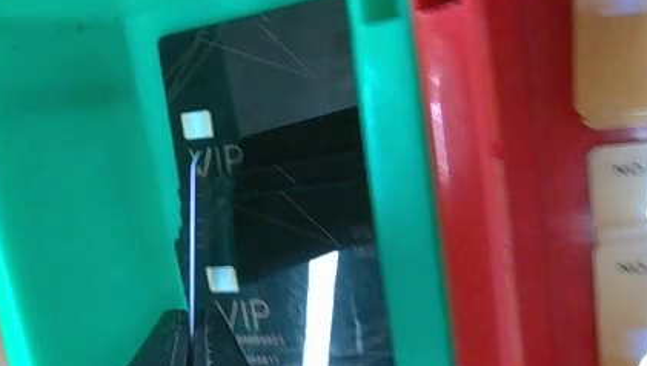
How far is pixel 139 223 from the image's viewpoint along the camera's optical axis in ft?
0.70

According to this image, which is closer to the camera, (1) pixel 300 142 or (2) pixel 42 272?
(2) pixel 42 272

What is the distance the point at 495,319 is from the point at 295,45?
110 mm

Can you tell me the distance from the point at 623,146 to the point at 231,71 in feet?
0.36

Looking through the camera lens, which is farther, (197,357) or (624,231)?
(624,231)

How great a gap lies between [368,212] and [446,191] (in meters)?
0.08

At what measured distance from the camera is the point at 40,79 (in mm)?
180

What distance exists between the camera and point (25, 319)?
0.545ft

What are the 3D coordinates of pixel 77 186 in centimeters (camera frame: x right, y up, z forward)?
(-7.4, -0.1, 19.0)

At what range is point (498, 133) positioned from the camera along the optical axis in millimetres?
122

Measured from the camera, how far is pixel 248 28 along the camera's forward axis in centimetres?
20.7

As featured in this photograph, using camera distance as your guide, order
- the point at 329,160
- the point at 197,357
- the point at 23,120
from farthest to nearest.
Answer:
the point at 329,160 → the point at 23,120 → the point at 197,357

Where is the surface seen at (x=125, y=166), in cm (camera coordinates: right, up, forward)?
(-6.5, 0.6, 21.0)

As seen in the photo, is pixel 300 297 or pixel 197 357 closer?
pixel 197 357

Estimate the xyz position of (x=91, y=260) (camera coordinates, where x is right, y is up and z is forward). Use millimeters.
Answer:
(-71, -23, 192)

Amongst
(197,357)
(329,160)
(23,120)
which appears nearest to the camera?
(197,357)

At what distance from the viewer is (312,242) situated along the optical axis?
8.31 inches

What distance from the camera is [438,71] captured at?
120mm

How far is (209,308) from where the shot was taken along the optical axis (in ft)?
0.74

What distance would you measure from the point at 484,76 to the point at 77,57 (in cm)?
12.8

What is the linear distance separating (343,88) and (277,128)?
2.4 centimetres

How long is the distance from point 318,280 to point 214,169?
5.0 centimetres

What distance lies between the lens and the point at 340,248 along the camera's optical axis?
8.21 inches
